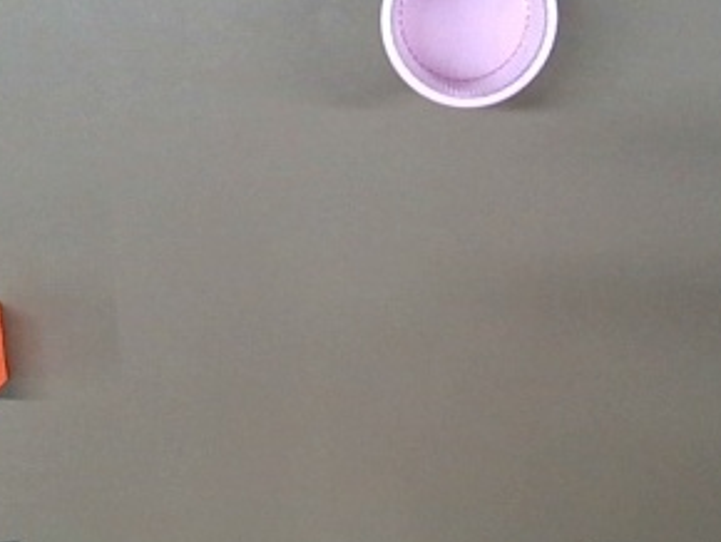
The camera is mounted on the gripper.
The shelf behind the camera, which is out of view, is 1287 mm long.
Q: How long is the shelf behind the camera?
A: The shelf behind the camera is 1287 mm long.
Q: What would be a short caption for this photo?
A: Sparse grey tabletop from above
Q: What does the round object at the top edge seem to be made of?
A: Probably plastic
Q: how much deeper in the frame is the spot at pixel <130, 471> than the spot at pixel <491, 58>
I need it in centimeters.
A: 10.5
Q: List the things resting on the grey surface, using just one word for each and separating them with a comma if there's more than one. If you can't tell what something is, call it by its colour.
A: cup, orange
